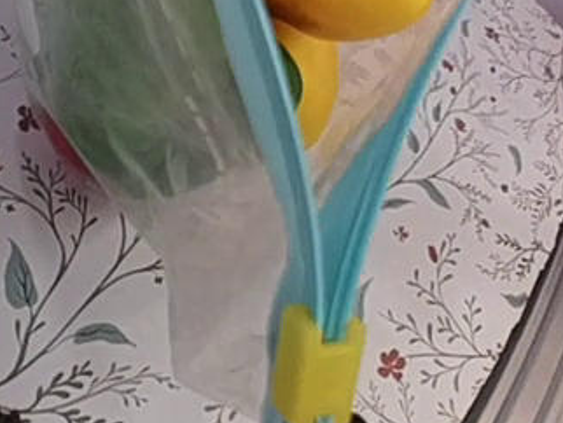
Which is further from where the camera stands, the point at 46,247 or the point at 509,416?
the point at 509,416

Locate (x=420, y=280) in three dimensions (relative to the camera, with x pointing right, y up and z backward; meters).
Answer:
(0.082, -0.041, -0.347)

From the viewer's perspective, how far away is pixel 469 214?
392mm

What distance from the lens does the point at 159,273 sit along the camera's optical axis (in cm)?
27.3

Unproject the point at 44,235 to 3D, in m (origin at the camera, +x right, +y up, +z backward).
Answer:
(-0.106, -0.012, -0.254)

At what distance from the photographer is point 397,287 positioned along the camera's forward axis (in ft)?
1.11

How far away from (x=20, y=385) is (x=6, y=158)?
0.352ft

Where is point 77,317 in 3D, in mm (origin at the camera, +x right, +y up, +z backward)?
(-87, -47, -246)

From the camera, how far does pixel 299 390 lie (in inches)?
2.97

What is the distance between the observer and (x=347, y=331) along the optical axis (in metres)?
0.08

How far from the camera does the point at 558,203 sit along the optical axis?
0.45 metres

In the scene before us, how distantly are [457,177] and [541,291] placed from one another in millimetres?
102

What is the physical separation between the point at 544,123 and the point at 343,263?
0.48 metres

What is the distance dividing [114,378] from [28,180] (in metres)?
0.10

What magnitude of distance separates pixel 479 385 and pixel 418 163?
5.77 inches

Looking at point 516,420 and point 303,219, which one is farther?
point 516,420

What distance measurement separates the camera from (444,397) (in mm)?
321

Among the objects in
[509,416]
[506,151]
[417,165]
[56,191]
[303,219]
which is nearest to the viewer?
[303,219]

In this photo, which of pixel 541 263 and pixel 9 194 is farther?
pixel 541 263

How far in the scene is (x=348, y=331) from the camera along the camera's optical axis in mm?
76

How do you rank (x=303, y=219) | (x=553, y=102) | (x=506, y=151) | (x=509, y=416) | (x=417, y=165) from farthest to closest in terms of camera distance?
(x=553, y=102) → (x=506, y=151) → (x=417, y=165) → (x=509, y=416) → (x=303, y=219)

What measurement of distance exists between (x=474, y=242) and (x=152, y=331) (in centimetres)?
22.3

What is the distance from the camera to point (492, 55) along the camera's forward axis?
49.5 cm
